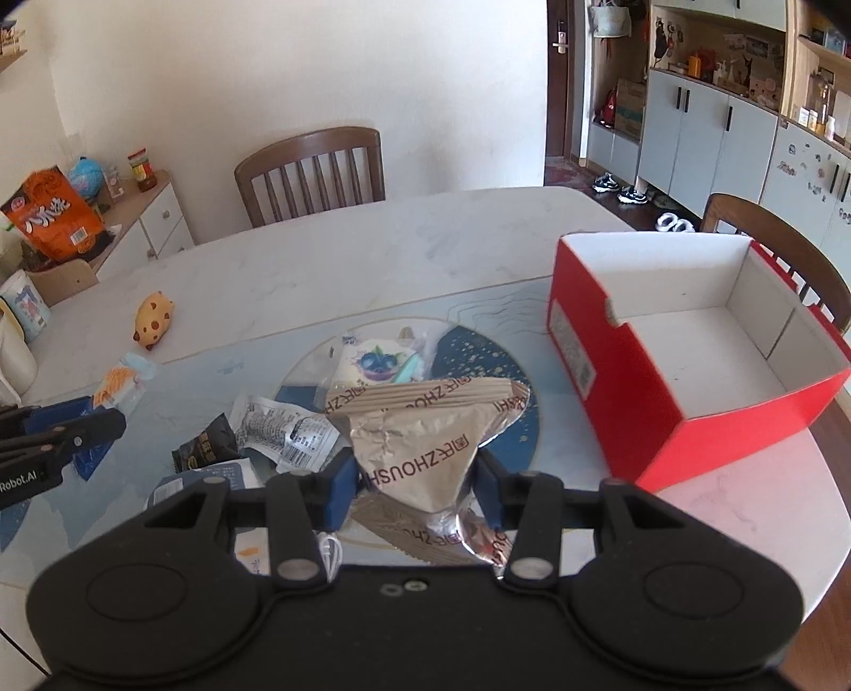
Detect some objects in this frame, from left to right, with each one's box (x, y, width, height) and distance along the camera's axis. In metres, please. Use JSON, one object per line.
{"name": "white cabinet", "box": [96, 221, 60, 61], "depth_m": 0.770}
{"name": "white cabinet", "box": [158, 218, 37, 41], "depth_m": 1.060}
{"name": "black snack packet", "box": [172, 414, 71, 59], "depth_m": 0.292}
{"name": "white snack packet", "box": [228, 393, 111, 80], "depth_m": 0.312}
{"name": "brown wooden chair", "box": [234, 127, 151, 101], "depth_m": 1.000}
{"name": "red open box", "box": [548, 232, 303, 259], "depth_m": 0.353}
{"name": "white cabinet", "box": [587, 123, 52, 61], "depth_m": 2.340}
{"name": "shoe", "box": [593, 172, 27, 21], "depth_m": 2.354}
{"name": "shoe", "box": [618, 186, 31, 19], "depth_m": 2.217}
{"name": "white cabinet", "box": [638, 71, 50, 122], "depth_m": 1.581}
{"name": "white cabinet", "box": [669, 81, 60, 135], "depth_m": 1.367}

